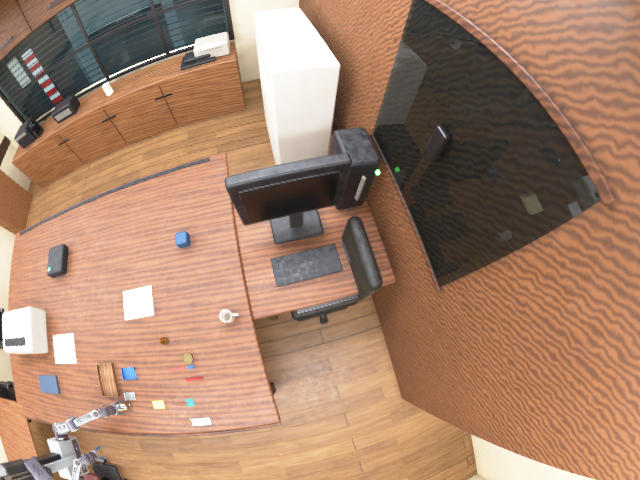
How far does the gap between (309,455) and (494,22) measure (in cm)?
302.9

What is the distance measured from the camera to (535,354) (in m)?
0.62

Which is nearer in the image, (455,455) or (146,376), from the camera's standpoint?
(146,376)

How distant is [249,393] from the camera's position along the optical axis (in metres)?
1.41

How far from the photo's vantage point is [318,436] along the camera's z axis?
192.4cm

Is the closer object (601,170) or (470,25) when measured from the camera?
(601,170)

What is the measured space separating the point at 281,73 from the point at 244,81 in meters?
2.79

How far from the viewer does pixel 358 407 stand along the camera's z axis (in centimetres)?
204.6

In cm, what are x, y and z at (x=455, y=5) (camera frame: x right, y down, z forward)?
(46.3, -80.1, 55.3)

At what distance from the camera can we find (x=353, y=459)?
1.84 m

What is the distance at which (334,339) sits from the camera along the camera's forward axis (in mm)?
2273

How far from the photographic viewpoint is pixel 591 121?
0.32 metres

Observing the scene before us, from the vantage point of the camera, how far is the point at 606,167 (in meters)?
0.32

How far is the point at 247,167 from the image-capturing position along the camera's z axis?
2.88m

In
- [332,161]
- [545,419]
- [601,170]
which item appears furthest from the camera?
[332,161]

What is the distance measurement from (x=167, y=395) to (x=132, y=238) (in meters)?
1.22

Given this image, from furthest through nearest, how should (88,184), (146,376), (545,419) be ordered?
(88,184)
(146,376)
(545,419)

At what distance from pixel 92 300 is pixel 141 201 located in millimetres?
930

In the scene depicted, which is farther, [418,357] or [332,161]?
[418,357]

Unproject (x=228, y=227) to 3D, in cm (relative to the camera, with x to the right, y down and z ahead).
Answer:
(-65.5, -8.9, 180.0)

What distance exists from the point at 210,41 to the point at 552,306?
3.71m

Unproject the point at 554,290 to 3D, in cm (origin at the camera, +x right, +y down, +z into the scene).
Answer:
(68.8, 14.8, 54.3)

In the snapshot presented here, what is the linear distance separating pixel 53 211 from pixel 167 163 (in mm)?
2236
